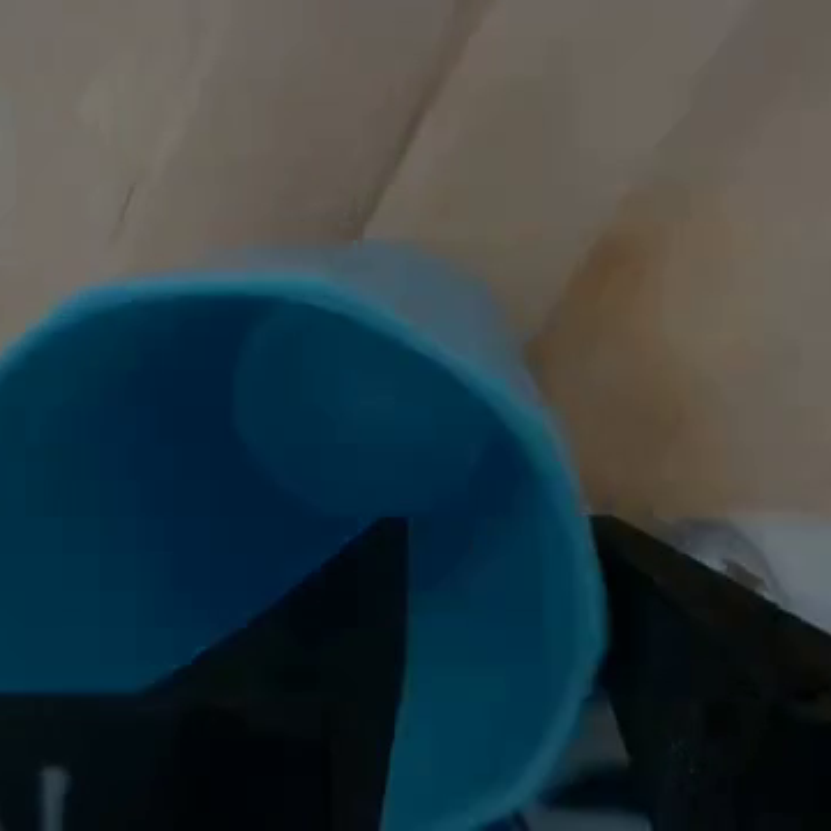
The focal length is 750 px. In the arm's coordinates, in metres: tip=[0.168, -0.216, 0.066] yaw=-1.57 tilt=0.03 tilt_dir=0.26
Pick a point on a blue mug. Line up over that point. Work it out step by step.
Blue mug: pixel (259, 543)
Spot straight below the gripper: (485, 423)
Gap right in the image ≈ -0.047 m
Gap up in the image ≈ -0.019 m
Image right, in the arm's axes = (cos(yaw), sin(yaw)) = (cos(-1.57), sin(-1.57)) = (0.001, -1.000)
Image up, in the arm's axes = (-sin(yaw), cos(yaw)) = (1.000, 0.001)
Move = gap right * image right + gap up * image up = -0.047 * (0.001, -1.000) + (-0.019) * (1.000, 0.001) = (-0.019, 0.047) m
Goal = tip + move = (0.168, -0.216) + (-0.019, 0.047) = (0.149, -0.169) m
Distance to move = sqrt((-0.019)^2 + 0.047^2) = 0.051 m
Lined up already (within 0.02 m)? 0.051 >= 0.02, so no
